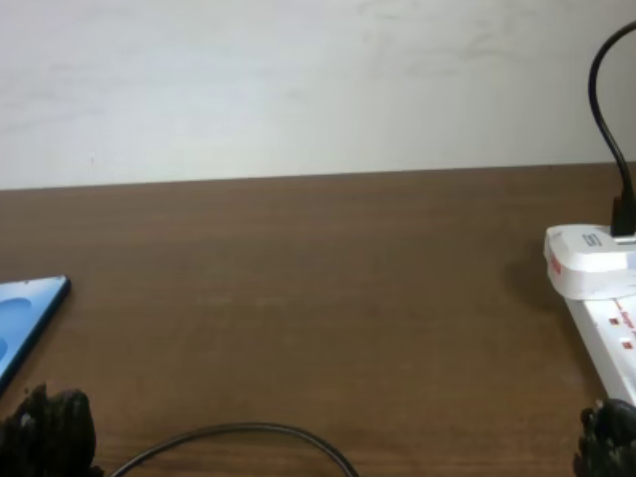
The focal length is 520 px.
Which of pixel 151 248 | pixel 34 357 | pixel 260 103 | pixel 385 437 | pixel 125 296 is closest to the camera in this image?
pixel 385 437

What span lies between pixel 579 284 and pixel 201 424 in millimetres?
258

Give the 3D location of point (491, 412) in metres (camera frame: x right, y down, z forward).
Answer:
(0.102, 0.102, 0.302)

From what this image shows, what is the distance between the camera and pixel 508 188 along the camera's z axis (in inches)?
21.82

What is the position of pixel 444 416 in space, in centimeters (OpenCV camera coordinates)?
(7.5, 10.5, 30.4)

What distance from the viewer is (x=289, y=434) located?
1.001ft

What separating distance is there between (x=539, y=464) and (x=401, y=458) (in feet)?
0.238

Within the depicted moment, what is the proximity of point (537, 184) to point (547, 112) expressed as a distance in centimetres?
8.1

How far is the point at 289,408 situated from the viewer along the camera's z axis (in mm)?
322

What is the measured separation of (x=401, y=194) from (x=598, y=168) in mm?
232

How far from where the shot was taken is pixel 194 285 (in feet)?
1.486

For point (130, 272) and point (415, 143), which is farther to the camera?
point (415, 143)

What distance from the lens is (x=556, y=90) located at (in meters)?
0.543

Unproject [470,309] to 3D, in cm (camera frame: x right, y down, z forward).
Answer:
(11.5, 5.4, 38.6)

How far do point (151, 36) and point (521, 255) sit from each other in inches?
17.49

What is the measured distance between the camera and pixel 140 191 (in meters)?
0.641

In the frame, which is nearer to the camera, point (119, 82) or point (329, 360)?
point (329, 360)

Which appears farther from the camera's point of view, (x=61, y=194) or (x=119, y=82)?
(x=61, y=194)

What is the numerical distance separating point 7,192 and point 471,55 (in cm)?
59.5

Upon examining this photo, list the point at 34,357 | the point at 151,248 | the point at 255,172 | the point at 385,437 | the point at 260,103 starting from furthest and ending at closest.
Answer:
the point at 255,172, the point at 260,103, the point at 151,248, the point at 34,357, the point at 385,437

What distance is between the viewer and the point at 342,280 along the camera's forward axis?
43.5cm

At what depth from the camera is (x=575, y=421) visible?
289 millimetres

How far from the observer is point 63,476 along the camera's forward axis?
0.290 feet
